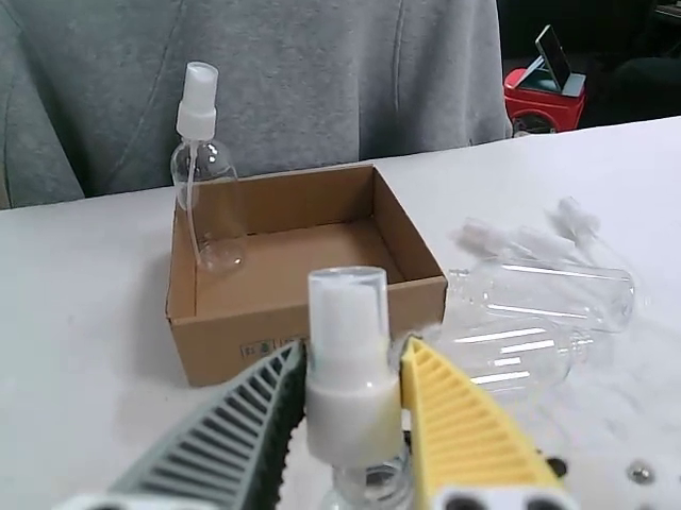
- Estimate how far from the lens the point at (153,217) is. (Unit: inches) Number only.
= 17.0
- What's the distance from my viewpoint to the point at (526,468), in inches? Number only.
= 3.2
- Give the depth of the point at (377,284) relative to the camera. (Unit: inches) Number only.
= 4.4
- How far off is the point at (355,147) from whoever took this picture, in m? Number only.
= 0.499
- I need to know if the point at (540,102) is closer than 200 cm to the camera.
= Yes
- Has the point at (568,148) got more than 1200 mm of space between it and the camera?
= No
